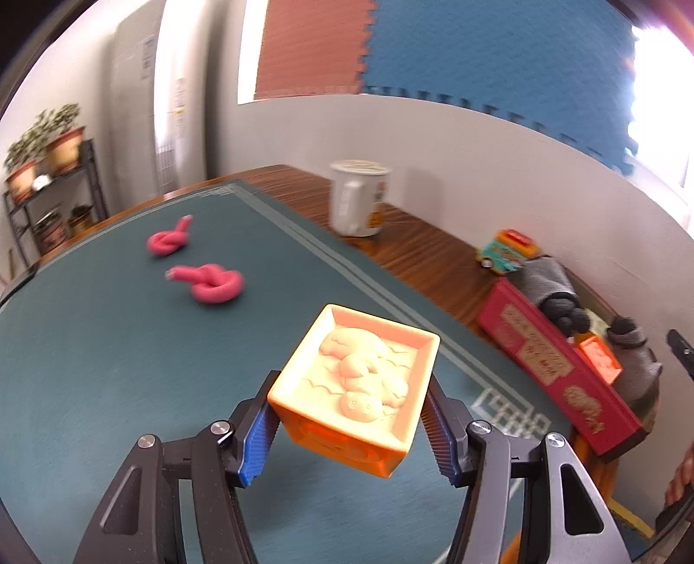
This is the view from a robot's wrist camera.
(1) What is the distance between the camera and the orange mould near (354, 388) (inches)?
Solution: Somewhere near 3.6 in.
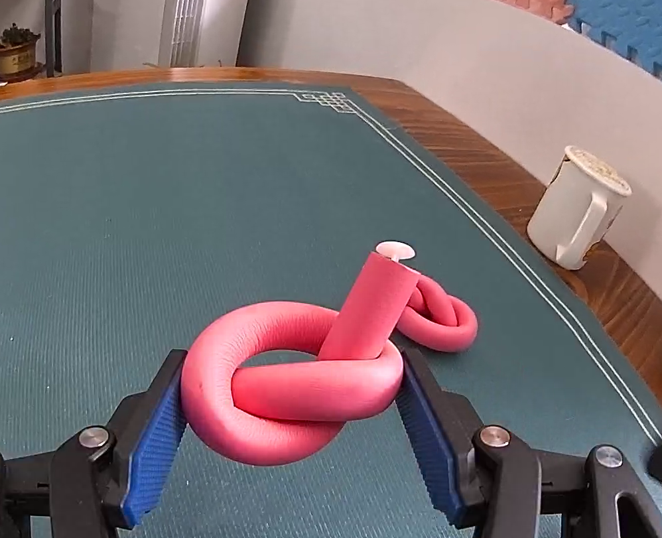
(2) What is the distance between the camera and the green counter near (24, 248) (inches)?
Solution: Somewhere near 8.8 in.
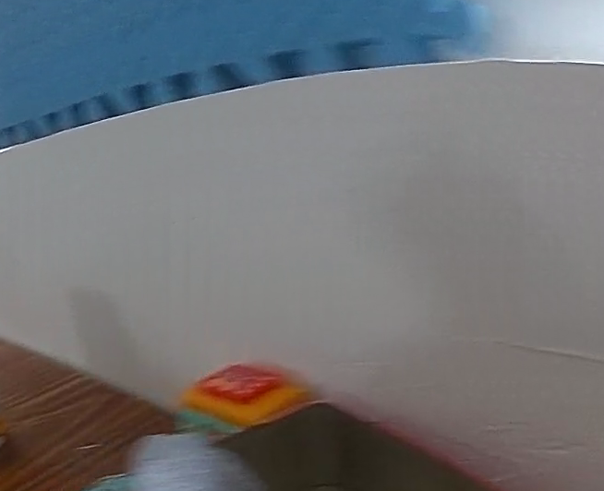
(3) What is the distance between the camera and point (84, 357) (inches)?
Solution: Somewhere near 19.5 in.
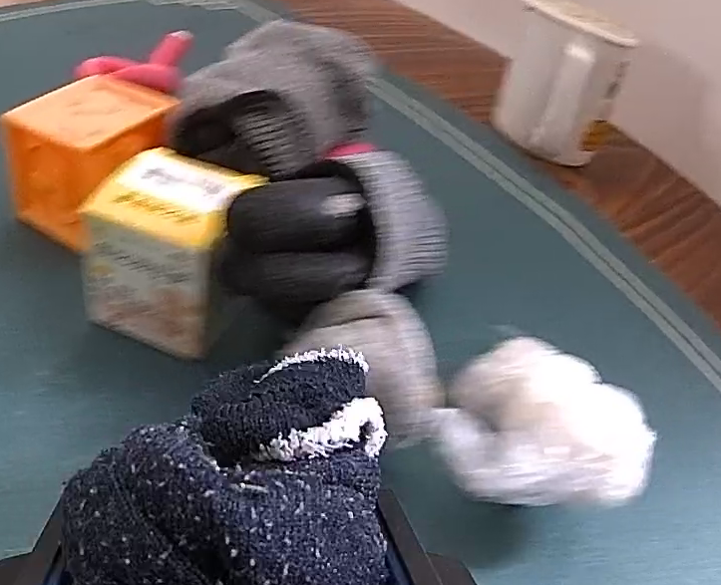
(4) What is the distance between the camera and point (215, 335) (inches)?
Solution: Somewhere near 8.6 in.
